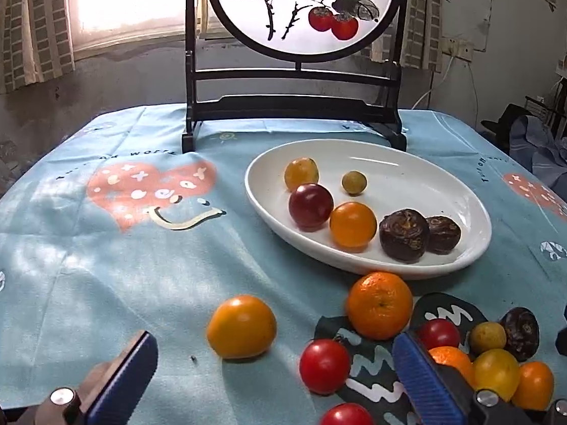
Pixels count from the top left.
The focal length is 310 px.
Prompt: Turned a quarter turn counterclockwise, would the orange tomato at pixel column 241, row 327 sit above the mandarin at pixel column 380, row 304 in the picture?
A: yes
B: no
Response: B

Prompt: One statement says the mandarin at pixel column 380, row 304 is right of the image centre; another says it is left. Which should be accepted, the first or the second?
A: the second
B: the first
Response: B

